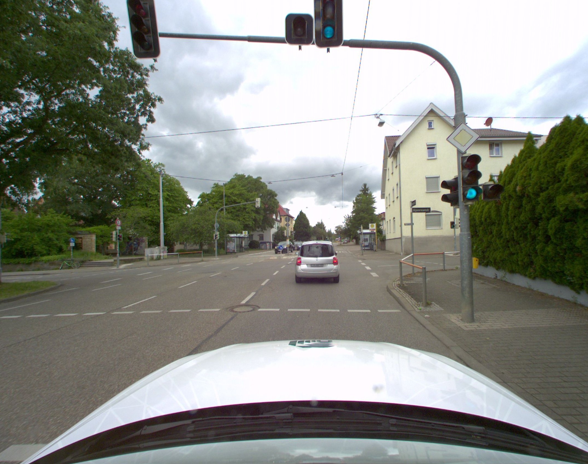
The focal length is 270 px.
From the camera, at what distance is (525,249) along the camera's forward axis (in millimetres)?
6353

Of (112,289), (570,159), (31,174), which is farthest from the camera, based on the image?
(31,174)

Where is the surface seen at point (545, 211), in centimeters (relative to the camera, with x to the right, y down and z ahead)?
(523, -41, 529)

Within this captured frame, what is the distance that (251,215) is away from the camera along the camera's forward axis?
152 feet

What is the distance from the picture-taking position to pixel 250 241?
6344cm

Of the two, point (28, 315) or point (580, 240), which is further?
point (28, 315)

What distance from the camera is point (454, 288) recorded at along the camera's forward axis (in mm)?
7442

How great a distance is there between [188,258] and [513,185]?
106 ft

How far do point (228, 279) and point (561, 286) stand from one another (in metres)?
10.7

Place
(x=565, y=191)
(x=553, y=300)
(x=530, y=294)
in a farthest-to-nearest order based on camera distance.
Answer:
1. (x=530, y=294)
2. (x=553, y=300)
3. (x=565, y=191)

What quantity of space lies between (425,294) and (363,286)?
2.39m

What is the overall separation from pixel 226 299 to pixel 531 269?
26.0 ft

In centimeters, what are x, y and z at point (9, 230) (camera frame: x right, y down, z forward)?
(-1158, -3, 1149)

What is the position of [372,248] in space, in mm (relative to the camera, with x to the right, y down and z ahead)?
(10203, 2114, 33957)

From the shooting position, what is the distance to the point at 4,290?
10.1m

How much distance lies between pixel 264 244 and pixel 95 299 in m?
45.2

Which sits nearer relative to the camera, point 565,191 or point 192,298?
point 565,191

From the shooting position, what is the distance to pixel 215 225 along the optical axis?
34111mm

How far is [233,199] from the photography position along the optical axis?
45.8 metres

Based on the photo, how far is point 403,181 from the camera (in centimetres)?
2321

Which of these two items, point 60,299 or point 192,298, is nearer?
point 192,298

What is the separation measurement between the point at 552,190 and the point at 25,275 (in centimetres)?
3144

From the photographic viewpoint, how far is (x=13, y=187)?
1112cm
